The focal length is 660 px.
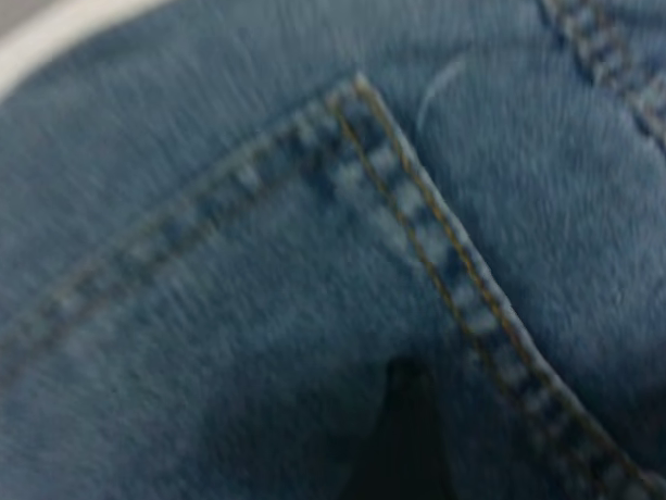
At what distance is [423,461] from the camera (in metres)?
0.091

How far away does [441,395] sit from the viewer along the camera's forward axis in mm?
122

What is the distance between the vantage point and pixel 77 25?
19.4 centimetres

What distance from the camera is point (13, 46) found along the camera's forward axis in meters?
0.191

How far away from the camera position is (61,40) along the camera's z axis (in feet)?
0.630

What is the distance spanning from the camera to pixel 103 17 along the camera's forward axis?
0.195 m

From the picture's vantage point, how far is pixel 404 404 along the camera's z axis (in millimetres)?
108
